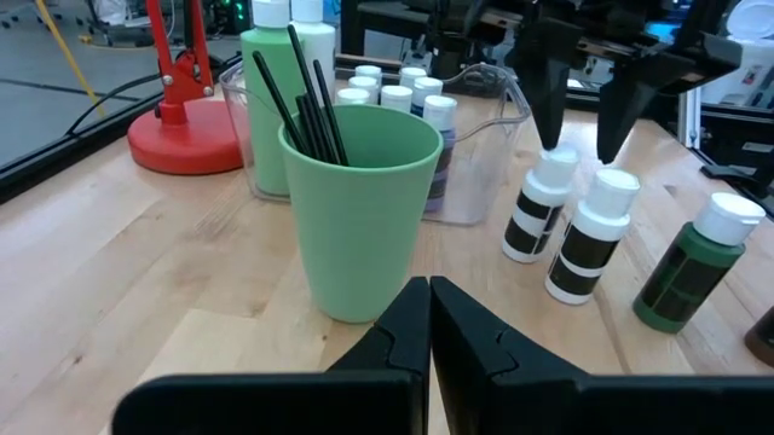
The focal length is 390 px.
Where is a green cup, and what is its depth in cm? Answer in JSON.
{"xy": [359, 218], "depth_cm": 19.9}
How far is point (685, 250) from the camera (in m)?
0.244
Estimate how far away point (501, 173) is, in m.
0.334
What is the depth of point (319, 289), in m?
0.247
